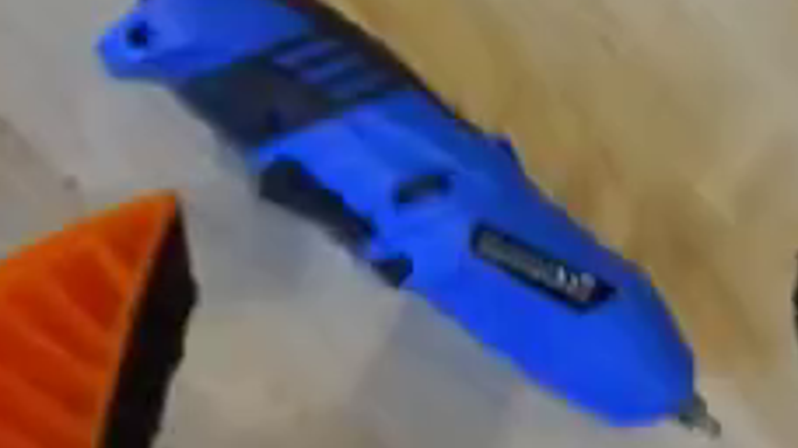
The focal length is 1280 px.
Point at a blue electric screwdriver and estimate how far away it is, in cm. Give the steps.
Location: (365, 152)
Endpoints: (378, 272), (484, 137)
Size in the image = √((484 − 378)² + (272 − 137)²) = 172 px
Physical size ≈ 4.8 cm
Depth = focal length × physical size ÷ size in the image = 1280 × 4.8 ÷ 172 = 35.7 cm
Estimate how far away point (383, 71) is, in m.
0.345
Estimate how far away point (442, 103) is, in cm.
35.8
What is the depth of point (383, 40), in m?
0.382
